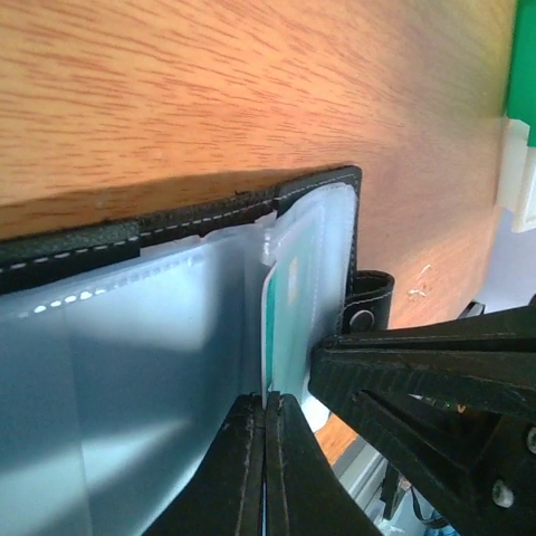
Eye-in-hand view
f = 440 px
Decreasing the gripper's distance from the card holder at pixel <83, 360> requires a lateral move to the left.
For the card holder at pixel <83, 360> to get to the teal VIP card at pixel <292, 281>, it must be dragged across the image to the right.
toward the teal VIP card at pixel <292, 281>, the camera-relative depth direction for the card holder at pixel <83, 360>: farther
